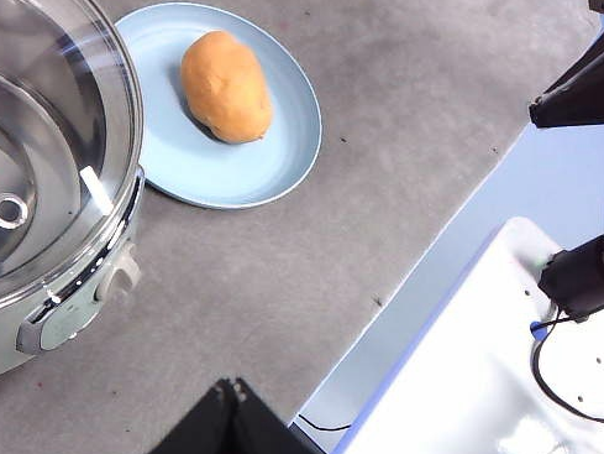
<question>In photo terms, if a rope tied to the light-blue plate near (203, 171) is pulled leftwards, does the light-blue plate near (203, 171) move away from the centre or toward the centre?
a: toward the centre
b: away from the centre</question>
<answer>b: away from the centre</answer>
<question>With 12 o'clock as straight ahead, which is closer to the direction of the light-blue plate near (203, 171) for a viewer in front of the camera looking back at it: 9 o'clock or 3 o'clock?
a: 3 o'clock
b: 9 o'clock</question>
<answer>a: 3 o'clock</answer>
